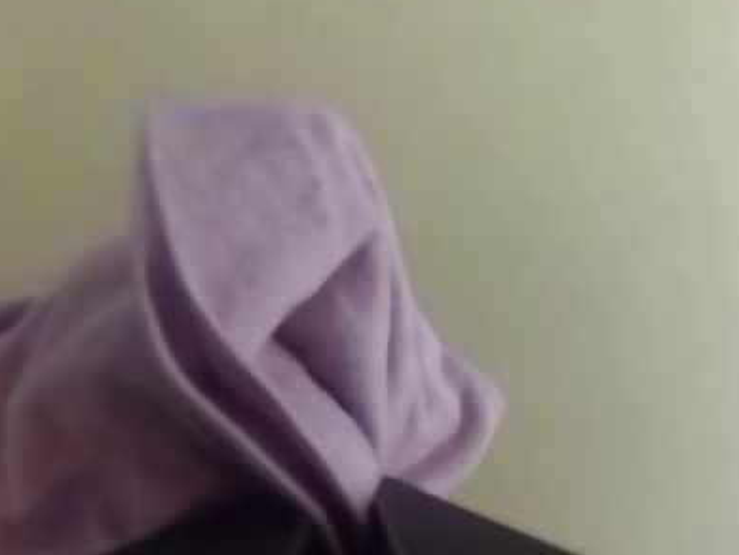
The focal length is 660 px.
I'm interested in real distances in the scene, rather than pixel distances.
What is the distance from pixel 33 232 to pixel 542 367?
0.230 meters

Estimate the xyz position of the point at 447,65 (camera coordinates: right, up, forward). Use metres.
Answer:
(0.038, 0.103, 0.307)

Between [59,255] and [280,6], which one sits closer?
[59,255]

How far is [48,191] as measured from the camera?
0.274 meters

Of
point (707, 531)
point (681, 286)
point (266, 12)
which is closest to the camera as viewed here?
point (707, 531)

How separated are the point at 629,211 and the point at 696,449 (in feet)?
0.368

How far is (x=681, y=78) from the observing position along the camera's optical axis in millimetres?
318

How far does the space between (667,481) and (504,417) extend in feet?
0.264

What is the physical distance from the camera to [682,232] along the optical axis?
28.7 cm

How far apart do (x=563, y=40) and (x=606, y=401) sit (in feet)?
0.608

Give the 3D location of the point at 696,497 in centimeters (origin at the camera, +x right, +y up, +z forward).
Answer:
(14.4, -9.3, 24.9)

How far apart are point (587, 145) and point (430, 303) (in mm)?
113

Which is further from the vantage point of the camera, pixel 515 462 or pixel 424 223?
pixel 424 223

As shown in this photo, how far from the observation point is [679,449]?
256mm

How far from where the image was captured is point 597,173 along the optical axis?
29.3cm

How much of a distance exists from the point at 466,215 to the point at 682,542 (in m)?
0.172

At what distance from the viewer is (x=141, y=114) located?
0.289 metres

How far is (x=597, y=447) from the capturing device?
0.254 meters

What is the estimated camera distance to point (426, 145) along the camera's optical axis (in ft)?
0.957

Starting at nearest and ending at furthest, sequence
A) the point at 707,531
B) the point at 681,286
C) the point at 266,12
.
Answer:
the point at 707,531
the point at 681,286
the point at 266,12

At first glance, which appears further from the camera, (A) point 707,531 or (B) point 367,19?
(B) point 367,19

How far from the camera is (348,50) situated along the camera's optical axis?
1.005ft

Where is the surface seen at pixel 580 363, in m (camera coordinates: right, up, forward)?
(0.089, -0.035, 0.264)
